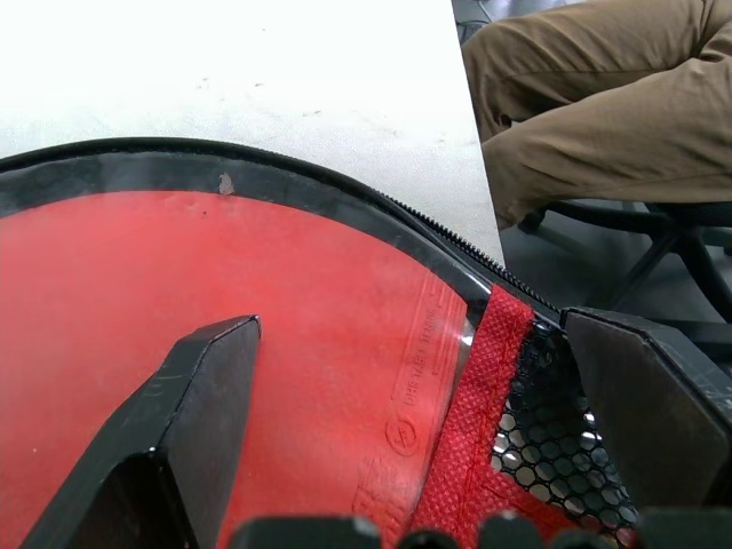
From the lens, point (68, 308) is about 0.113 m away.
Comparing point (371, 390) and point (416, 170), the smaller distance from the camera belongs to point (371, 390).
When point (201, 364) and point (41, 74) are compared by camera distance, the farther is point (41, 74).
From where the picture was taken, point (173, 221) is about 0.126 m away.
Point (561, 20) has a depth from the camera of 0.565 m.
